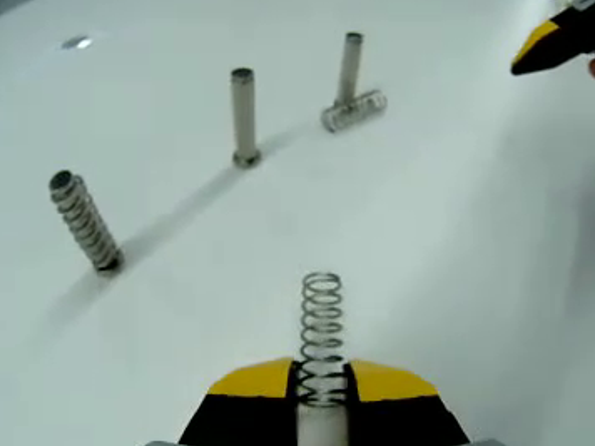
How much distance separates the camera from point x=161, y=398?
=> 5 in.
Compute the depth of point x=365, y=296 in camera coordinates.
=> 6 in.
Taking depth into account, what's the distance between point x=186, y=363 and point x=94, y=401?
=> 2 in.
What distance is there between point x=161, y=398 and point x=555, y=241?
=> 9 in.
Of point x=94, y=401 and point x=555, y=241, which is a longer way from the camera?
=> Point x=555, y=241.
